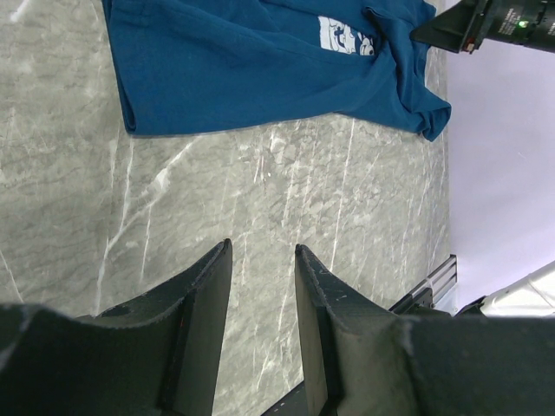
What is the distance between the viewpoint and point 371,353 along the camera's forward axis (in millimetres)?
43

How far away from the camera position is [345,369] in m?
0.05

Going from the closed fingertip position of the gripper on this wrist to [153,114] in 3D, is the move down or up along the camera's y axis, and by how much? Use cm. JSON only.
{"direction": "up", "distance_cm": 8.9}

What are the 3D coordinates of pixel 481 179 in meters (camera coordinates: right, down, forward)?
(0.464, -0.069, 0.760)

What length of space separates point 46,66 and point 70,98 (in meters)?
0.02

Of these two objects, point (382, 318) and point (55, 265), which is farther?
point (55, 265)

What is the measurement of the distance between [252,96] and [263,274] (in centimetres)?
18.0

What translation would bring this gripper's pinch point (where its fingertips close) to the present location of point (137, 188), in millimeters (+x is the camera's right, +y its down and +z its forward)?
(-99, -34, 107)

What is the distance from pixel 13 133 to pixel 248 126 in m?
0.18

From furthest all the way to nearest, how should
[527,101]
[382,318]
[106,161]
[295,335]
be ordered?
[527,101]
[295,335]
[106,161]
[382,318]

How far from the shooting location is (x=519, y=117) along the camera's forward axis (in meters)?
0.69

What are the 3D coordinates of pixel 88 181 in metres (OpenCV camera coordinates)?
(-0.129, -0.020, 0.231)

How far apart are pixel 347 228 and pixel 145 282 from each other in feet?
0.95

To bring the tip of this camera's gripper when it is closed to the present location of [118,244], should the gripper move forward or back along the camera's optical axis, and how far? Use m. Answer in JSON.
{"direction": "forward", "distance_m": 0.098}

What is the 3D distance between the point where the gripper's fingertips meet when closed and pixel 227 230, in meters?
0.18

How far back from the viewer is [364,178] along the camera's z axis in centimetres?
50.0

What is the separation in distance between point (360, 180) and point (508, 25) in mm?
290

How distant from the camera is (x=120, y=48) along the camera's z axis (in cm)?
23.7

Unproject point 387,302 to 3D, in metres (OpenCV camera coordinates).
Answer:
(0.188, 0.156, 0.573)

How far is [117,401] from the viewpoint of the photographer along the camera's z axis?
0.05 meters

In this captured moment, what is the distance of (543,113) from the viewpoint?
67.0cm

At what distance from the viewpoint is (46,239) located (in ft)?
0.70

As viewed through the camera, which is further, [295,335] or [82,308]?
[295,335]

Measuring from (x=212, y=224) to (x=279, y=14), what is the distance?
231mm

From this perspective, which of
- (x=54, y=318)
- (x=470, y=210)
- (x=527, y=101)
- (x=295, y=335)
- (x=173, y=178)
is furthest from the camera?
(x=470, y=210)

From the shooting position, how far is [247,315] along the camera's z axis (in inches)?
13.51
